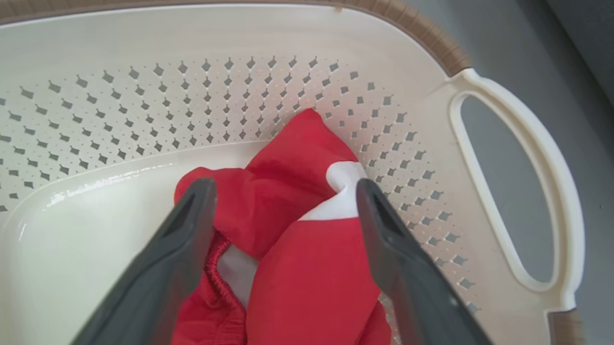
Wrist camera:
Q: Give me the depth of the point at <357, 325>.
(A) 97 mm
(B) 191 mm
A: B
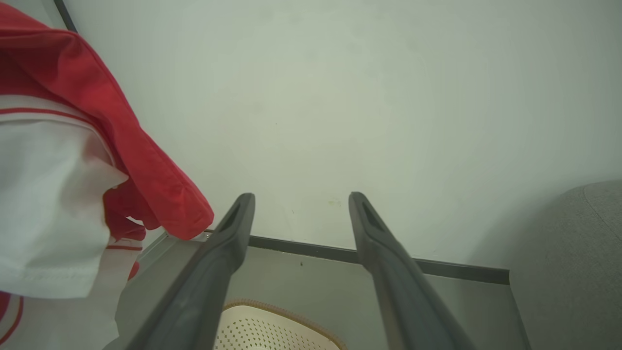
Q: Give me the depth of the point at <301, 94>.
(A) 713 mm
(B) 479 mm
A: B
